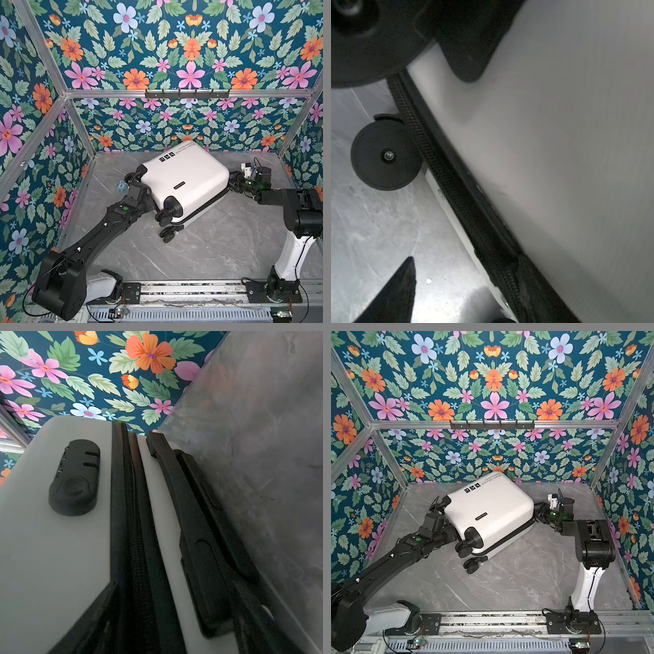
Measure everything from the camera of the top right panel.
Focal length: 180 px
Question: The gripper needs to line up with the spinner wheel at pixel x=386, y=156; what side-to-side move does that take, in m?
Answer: Probably 0.075 m to the left.

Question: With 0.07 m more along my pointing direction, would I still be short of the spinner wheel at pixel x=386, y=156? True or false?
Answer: True.

